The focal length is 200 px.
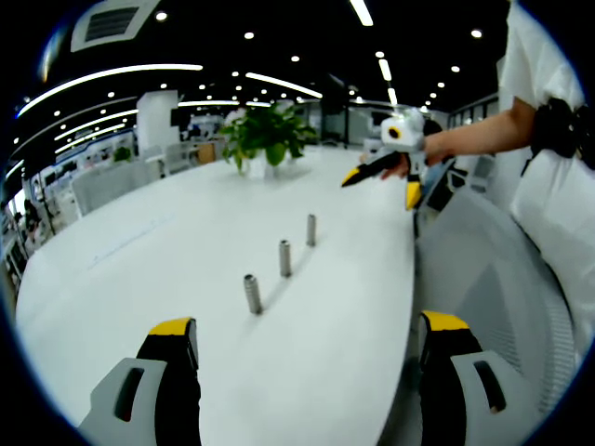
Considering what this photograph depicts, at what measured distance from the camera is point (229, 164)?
3.434 feet

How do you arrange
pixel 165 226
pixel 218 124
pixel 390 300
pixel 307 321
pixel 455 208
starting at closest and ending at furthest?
pixel 307 321, pixel 390 300, pixel 455 208, pixel 165 226, pixel 218 124

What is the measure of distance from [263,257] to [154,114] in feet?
18.10

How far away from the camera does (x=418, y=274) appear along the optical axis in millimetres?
305

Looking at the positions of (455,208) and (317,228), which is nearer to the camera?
(455,208)

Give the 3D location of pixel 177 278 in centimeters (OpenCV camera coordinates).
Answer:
(-20.3, 8.2, 26.0)

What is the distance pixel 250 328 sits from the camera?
7.90 inches

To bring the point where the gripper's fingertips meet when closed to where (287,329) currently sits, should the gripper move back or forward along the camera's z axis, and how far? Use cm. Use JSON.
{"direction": "forward", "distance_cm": 8.7}

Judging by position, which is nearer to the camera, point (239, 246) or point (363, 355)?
point (363, 355)

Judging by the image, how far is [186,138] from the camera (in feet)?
14.46

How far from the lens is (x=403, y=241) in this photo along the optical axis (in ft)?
1.21

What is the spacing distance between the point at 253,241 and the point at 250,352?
0.728 ft

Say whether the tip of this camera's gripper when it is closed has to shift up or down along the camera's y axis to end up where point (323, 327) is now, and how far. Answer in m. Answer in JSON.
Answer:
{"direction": "down", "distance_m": 0.057}

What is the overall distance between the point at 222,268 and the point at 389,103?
20.614 feet

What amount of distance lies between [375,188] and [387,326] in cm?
57.1

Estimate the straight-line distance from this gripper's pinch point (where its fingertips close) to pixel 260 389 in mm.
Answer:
107

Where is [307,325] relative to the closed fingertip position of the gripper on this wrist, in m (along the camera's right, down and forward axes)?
(0.000, 0.056, 0.092)

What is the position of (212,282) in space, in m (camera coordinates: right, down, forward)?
(-0.136, 0.082, 0.262)

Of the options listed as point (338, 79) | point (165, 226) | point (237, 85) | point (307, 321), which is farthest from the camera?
point (237, 85)

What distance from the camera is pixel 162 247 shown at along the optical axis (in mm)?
328

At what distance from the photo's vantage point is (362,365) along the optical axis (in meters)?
0.16

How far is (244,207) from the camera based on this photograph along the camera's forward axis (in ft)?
1.64

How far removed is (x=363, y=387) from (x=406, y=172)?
394 mm

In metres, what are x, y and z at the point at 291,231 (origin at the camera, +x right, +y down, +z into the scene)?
(-0.026, 0.010, 0.398)

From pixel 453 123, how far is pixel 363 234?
6.49 m

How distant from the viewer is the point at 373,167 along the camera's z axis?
1.166 ft

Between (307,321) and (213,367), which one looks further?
(307,321)
